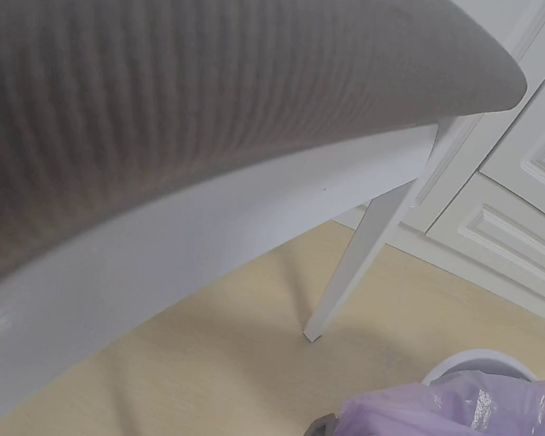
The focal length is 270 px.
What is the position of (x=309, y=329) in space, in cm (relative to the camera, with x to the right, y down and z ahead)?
(5.5, 17.6, 40.7)

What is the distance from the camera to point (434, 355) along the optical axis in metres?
0.41

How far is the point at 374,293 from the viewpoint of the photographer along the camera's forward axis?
19.65 inches

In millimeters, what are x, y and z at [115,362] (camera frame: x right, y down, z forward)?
(-259, 208, 375)

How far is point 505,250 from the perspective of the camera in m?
0.44

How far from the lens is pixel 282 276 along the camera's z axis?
510mm

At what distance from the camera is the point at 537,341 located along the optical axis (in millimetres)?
436

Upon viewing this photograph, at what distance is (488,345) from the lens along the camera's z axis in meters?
0.43

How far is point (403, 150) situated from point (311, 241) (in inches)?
17.63

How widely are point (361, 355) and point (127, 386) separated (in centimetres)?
38.4

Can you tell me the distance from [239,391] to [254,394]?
2.2 centimetres

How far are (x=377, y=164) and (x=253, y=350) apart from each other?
1.232ft

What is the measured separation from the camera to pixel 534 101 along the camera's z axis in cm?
27.2

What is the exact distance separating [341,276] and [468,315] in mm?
428

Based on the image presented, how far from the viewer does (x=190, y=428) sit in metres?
0.32

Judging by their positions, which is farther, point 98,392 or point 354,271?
point 98,392

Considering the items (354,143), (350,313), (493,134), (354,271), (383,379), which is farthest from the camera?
(350,313)

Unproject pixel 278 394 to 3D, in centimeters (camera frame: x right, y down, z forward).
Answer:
(-0.1, 26.4, 36.1)

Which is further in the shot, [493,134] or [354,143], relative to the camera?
[493,134]

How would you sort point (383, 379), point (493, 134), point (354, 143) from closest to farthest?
1. point (354, 143)
2. point (493, 134)
3. point (383, 379)

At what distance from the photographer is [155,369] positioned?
375 mm

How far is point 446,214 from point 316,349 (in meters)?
0.36

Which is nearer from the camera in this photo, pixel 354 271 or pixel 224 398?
pixel 354 271
